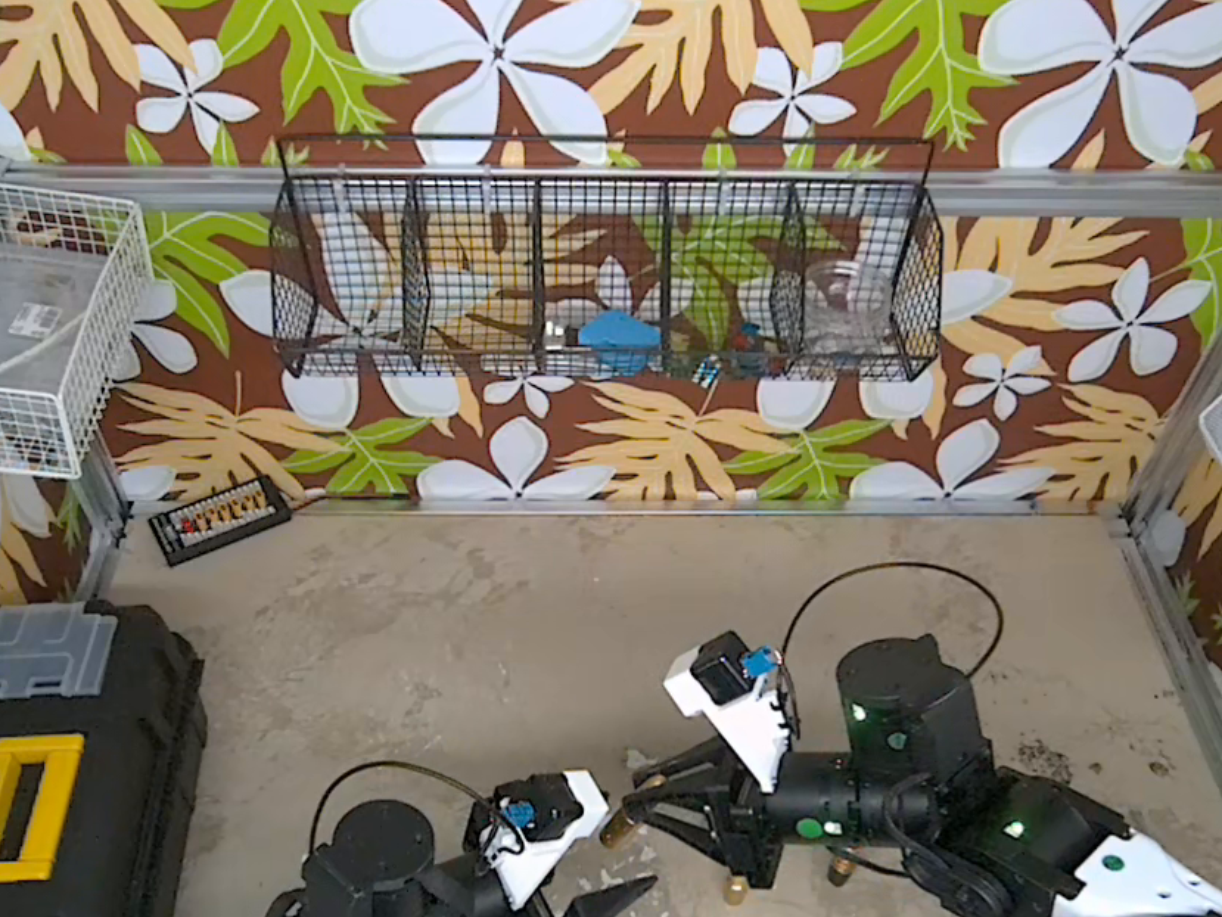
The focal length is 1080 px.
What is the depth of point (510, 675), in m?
1.088
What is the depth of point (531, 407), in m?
1.163
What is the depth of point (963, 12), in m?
0.848
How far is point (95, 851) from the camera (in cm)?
78.4
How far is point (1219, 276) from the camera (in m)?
1.038
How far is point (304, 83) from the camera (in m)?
0.892
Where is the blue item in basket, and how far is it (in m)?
(630, 342), 0.954 m
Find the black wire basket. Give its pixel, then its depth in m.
(584, 260), 0.985 m
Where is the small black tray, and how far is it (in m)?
(242, 513), 1.207 m
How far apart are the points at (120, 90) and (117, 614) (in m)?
0.435
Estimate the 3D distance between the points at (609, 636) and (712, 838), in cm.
47.5
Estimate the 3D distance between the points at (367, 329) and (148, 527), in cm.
34.2
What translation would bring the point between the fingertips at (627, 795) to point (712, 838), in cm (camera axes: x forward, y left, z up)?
-4.3, -5.1, -2.0
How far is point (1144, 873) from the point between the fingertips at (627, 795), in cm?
30.7
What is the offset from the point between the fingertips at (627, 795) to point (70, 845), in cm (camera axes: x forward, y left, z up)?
6.2, 39.8, -4.6
